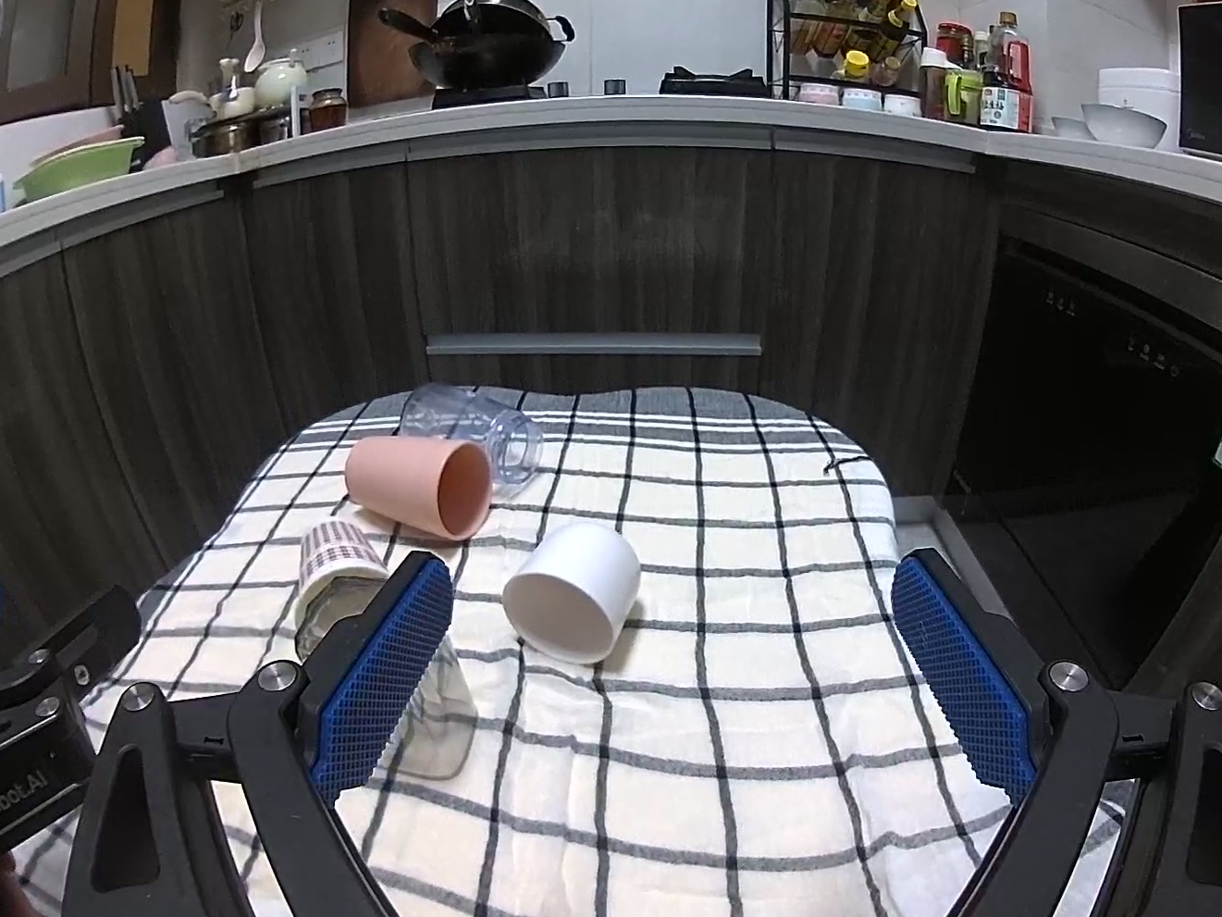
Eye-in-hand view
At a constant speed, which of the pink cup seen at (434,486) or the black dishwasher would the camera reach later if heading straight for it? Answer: the black dishwasher
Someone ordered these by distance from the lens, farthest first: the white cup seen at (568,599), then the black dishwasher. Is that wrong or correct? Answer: wrong
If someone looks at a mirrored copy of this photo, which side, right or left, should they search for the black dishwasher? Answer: left
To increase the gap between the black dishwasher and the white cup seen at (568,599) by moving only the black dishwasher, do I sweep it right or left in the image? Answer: right
